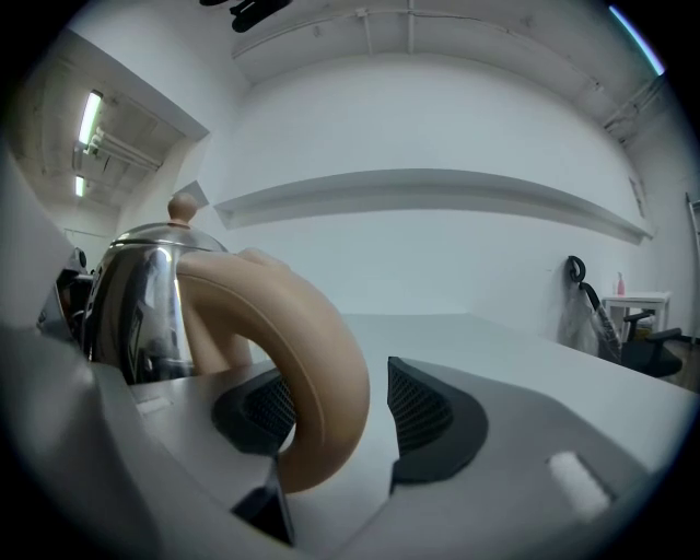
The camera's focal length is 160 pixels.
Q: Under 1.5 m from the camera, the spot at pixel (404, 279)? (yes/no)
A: Yes
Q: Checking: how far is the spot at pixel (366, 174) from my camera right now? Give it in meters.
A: 0.749 m
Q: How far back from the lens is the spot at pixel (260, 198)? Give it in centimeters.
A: 92.2 cm
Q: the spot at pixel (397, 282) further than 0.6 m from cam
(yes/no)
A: Yes
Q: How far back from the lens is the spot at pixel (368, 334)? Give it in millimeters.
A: 534 mm
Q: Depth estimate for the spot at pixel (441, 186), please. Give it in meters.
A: 0.783 m
